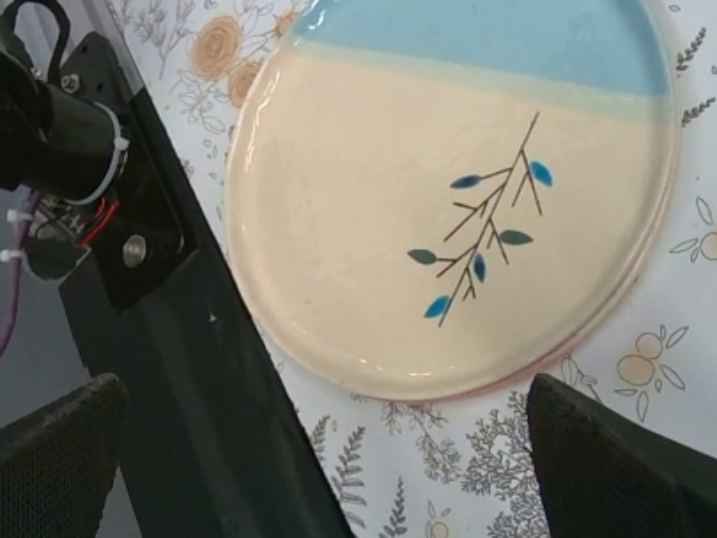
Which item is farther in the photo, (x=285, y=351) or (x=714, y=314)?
(x=285, y=351)

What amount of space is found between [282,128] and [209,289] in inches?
3.85

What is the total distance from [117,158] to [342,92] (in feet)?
0.530

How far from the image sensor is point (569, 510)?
0.394 ft

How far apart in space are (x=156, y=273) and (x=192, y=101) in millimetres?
105

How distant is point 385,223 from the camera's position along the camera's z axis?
12.03 inches

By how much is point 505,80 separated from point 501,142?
0.026 metres

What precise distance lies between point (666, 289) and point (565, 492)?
15.7cm

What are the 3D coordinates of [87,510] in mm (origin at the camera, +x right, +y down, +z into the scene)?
(-49, 44, 121)

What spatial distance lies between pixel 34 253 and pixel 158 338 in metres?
0.146

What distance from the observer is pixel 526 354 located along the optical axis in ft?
0.857

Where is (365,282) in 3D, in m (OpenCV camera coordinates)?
(0.003, 0.006, 0.304)

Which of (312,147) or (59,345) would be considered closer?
(312,147)

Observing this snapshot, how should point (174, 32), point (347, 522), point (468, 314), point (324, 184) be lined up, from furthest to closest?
point (174, 32) > point (324, 184) > point (347, 522) > point (468, 314)

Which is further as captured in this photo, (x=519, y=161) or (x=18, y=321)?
(x=18, y=321)

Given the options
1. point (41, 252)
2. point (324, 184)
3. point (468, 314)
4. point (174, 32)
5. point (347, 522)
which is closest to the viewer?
point (468, 314)

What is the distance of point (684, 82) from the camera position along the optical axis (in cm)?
26.8

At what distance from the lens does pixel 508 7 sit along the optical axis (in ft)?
0.960

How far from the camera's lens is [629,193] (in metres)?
0.252

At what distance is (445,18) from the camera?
309 millimetres

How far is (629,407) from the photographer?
25.5 centimetres

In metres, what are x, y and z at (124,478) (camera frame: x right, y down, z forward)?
(-0.134, 0.120, 0.386)

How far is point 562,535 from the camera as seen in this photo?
123mm
